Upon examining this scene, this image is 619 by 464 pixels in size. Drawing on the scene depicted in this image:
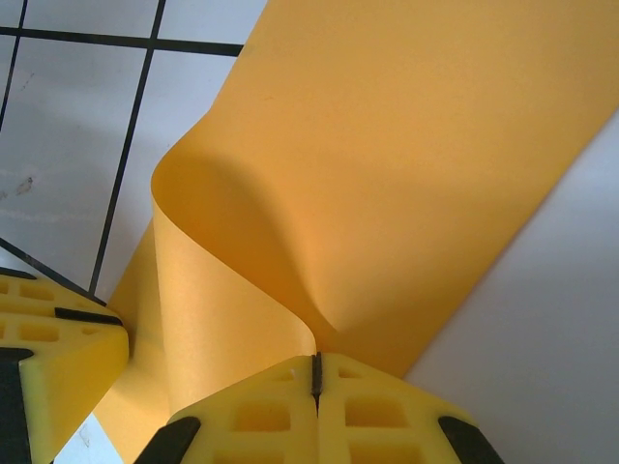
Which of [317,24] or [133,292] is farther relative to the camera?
[133,292]

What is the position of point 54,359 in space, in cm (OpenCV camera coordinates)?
(-6.7, 3.3, 10.0)

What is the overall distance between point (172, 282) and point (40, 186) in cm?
10.8

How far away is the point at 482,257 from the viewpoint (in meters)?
0.085

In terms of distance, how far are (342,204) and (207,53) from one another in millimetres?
73

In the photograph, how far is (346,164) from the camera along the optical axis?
101mm

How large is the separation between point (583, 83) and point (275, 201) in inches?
3.01

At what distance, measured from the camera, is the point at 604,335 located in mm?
74

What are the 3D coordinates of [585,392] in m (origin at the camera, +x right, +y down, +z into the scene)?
(0.055, 0.031, 0.075)

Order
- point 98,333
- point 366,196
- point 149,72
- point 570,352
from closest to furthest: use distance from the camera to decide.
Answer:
point 570,352 → point 366,196 → point 98,333 → point 149,72

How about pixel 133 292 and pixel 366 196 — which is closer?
pixel 366 196

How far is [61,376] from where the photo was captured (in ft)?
0.337

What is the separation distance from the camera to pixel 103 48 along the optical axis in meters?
0.154

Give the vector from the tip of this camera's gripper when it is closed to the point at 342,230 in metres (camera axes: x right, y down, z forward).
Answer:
(0.007, -0.036, 0.007)

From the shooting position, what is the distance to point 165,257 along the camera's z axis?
0.113 metres

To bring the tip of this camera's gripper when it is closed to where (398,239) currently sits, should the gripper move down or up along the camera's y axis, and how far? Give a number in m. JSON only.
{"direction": "up", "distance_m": 0.034}

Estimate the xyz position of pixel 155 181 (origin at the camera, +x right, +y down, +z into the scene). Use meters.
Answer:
(-0.050, -0.018, 0.124)

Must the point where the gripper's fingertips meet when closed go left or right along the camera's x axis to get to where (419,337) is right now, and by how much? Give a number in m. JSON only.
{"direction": "right", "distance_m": 0.024}

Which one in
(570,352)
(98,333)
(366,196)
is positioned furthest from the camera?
(98,333)

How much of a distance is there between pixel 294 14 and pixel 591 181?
0.089m

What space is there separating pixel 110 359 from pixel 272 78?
10.2cm

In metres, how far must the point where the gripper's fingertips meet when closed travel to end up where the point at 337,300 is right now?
0.020

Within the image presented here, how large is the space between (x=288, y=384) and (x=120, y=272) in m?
0.095

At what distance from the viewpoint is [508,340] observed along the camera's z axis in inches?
3.22

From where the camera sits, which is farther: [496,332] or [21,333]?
[21,333]

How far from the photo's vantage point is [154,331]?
132 millimetres

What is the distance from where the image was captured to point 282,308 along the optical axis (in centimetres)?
10.4
